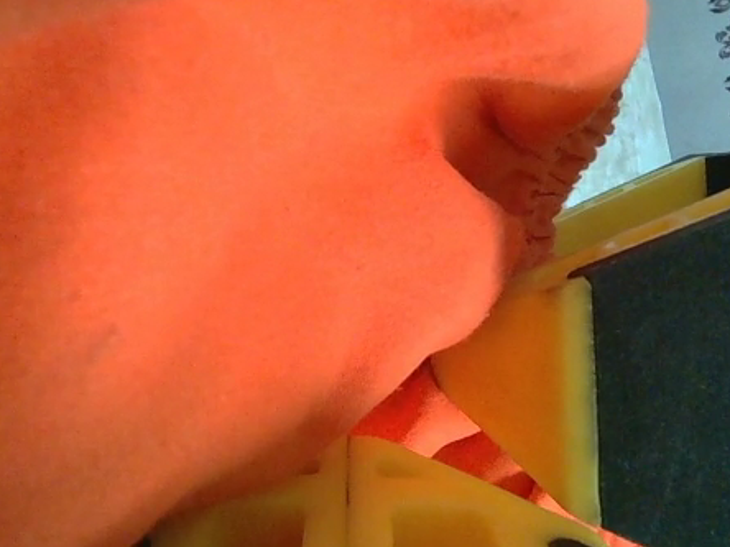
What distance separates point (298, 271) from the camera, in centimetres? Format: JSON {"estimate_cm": 7.0}
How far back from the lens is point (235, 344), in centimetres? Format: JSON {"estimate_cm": 6.5}
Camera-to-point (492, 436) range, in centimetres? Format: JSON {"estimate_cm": 10.3}
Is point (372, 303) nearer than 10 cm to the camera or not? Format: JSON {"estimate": true}
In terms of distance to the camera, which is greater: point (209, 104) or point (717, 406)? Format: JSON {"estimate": "point (717, 406)"}
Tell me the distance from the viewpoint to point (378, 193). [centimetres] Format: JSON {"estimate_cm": 7.5}
